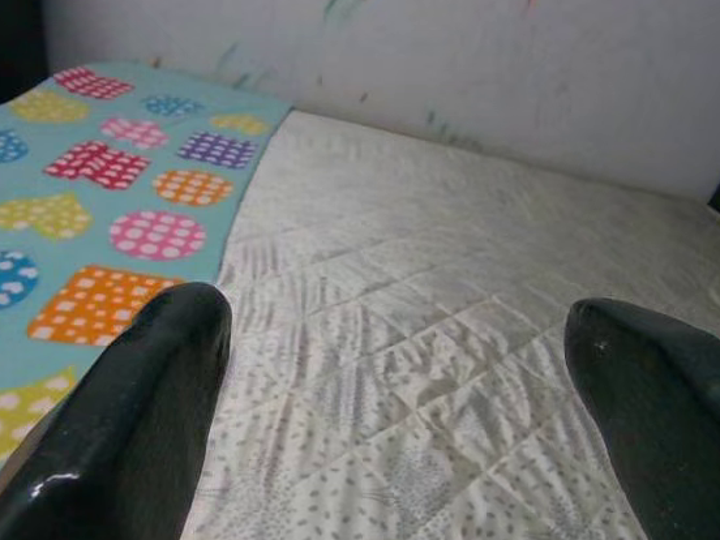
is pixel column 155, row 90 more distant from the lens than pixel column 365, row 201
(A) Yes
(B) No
(A) Yes
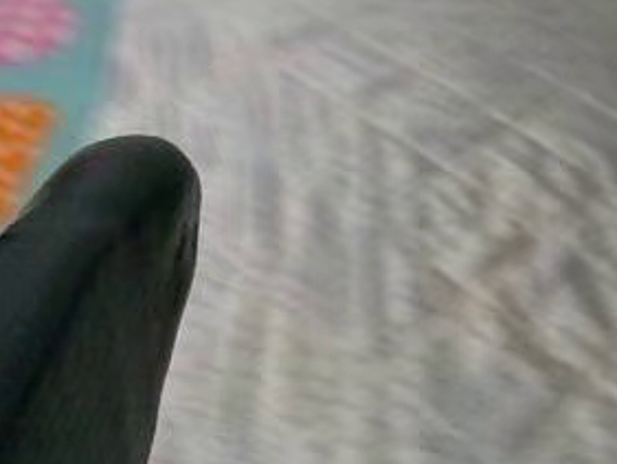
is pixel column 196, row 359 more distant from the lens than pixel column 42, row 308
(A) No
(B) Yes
(B) Yes
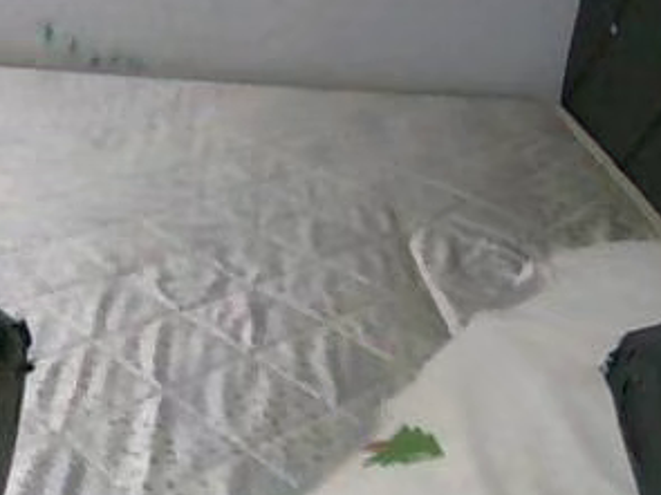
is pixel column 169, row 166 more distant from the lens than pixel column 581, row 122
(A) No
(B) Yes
(A) No
